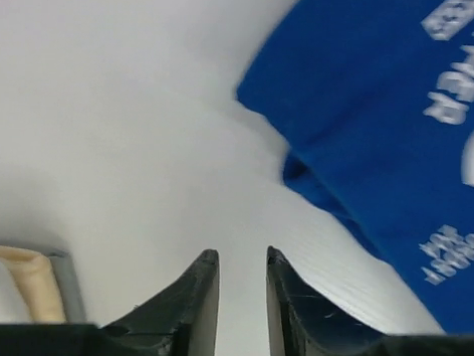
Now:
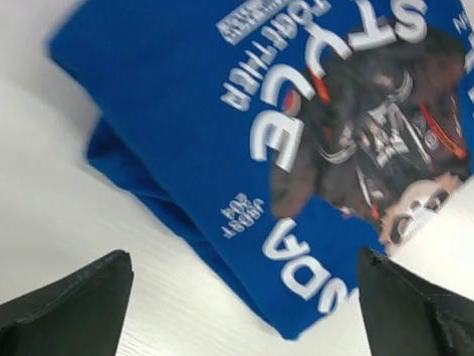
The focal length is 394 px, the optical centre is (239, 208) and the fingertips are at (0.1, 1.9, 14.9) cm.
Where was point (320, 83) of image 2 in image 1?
out of view
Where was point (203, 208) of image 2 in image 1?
[395, 243]
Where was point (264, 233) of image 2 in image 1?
out of view
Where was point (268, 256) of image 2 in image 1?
out of view
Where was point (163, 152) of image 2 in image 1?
[355, 180]
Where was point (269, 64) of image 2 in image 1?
out of view
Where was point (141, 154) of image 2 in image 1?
[326, 182]
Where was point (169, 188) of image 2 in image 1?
[356, 216]
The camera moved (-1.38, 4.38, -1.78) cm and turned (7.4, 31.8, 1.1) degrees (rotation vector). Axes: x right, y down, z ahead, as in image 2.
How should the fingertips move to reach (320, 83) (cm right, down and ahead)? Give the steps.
Same point in image 1: out of view, so can't triangulate
Estimated depth ~ 24.7 cm
Right of the camera = (x - centre x) * depth / focal length = (320 - 239) * 24.7 / 394 = 5.1 cm
Down from the camera = (y - centre y) * depth / focal length = (83 - 208) * 24.7 / 394 = -7.8 cm
Offset = (right, down, depth) - fingertips = (5.1, -7.8, 24.7) - (0.1, 1.9, 14.9) = (5.0, -9.7, 9.8) cm
If I closed now, would that point be between the fingertips? no
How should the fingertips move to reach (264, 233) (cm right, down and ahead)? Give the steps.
Same point in image 1: out of view, so can't triangulate
Estimated depth ~ 24.9 cm
Right of the camera = (x - centre x) * depth / focal length = (264 - 239) * 24.9 / 394 = 1.6 cm
Down from the camera = (y - centre y) * depth / focal length = (233 - 208) * 24.9 / 394 = 1.6 cm
Offset = (right, down, depth) - fingertips = (1.6, 1.6, 24.9) - (0.1, 1.9, 14.9) = (1.5, -0.3, 10.0) cm
If I closed now, would that point be between the fingertips? no
